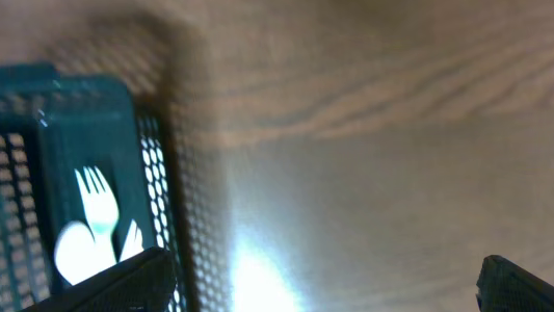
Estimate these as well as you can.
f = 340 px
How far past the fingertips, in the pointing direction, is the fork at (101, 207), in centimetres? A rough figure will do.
About 16cm.
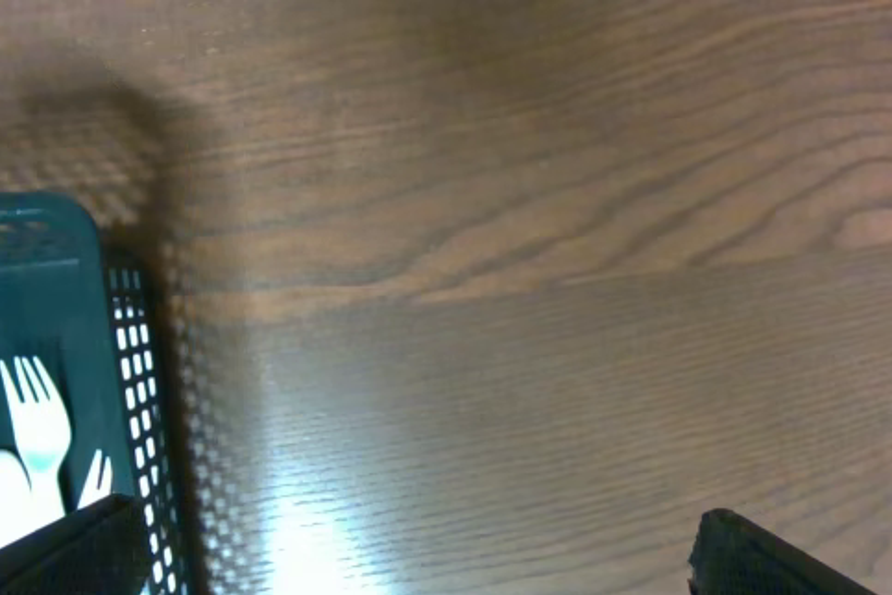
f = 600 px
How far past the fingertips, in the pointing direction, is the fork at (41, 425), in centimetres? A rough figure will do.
About 17cm.
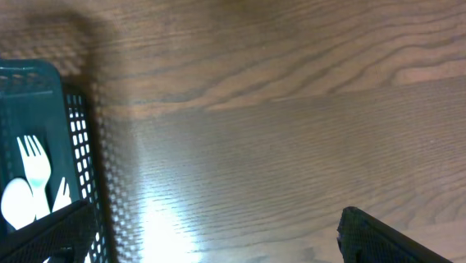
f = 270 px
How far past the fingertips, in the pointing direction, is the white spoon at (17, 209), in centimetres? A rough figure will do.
About 14cm.
